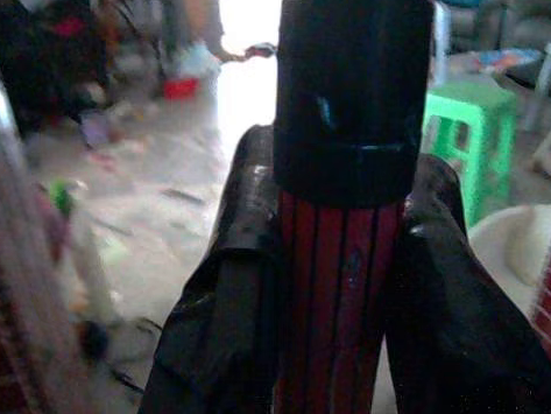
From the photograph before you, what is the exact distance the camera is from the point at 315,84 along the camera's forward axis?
6.1cm

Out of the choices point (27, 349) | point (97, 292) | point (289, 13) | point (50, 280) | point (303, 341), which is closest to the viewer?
point (289, 13)

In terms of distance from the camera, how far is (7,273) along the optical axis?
0.433 meters

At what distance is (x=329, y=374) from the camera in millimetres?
86

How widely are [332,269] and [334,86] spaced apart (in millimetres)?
28

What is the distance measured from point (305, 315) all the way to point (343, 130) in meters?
0.033

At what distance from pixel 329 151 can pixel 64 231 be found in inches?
34.59

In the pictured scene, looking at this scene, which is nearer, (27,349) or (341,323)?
(341,323)

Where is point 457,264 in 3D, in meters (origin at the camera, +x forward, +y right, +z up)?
(0.068, 0.026, -0.008)

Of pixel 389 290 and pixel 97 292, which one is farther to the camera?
pixel 97 292

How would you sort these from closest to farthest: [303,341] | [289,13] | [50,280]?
[289,13] < [303,341] < [50,280]

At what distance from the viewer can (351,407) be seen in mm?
93

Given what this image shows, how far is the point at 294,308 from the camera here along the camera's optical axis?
0.262 feet

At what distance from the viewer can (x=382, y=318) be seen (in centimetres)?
8.3

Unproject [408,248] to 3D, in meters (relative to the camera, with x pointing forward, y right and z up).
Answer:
(0.074, 0.021, -0.007)

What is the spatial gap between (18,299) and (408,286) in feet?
1.525

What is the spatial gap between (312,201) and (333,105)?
0.014 metres

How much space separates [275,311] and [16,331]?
1.525ft

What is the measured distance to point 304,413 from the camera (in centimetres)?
9.4

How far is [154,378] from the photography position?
0.205 feet

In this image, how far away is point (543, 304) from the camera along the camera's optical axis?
980 millimetres

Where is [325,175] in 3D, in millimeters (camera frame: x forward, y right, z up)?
(65, 7, 4)

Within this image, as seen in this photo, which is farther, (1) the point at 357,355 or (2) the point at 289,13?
(1) the point at 357,355
